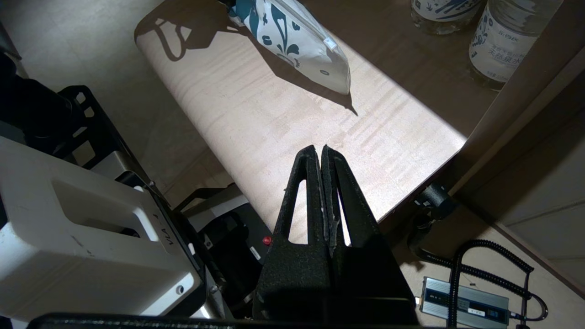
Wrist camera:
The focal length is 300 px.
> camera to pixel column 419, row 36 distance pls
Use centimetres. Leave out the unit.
33.7
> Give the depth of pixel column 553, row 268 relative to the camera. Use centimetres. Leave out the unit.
81.8
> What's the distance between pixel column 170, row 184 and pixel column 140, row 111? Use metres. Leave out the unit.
0.482
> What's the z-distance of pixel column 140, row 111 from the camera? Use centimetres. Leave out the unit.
153.8
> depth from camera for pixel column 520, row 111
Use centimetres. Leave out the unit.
18.7
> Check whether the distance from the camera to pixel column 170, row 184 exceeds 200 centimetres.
No.
